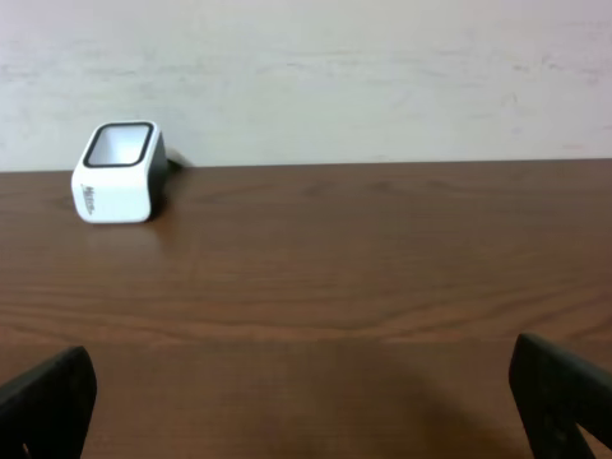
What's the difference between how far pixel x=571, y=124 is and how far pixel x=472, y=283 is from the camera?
20 centimetres.
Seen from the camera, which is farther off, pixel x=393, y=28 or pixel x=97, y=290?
The farther one is pixel x=393, y=28.
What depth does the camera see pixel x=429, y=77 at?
About 54 centimetres.
